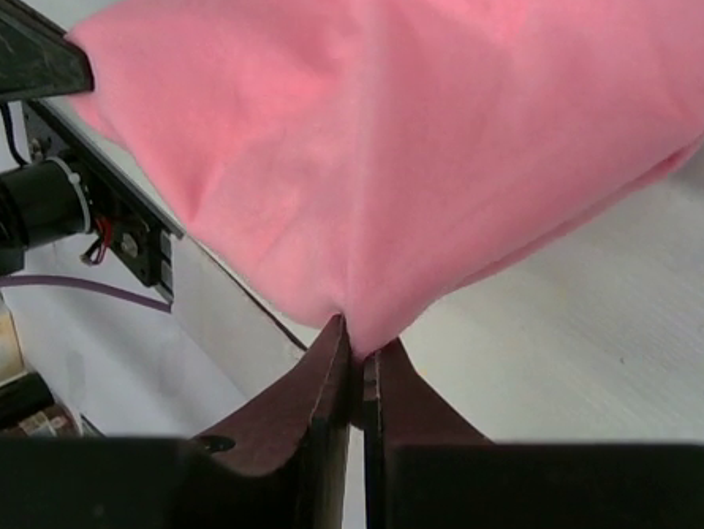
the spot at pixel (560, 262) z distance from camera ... 22.2 centimeters.
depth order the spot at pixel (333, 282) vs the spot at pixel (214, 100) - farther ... The spot at pixel (214, 100).
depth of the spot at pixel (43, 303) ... 78.8 centimeters.
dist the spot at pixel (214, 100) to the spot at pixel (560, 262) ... 13.2 centimeters.
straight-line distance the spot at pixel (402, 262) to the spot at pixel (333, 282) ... 1.7 centimeters.
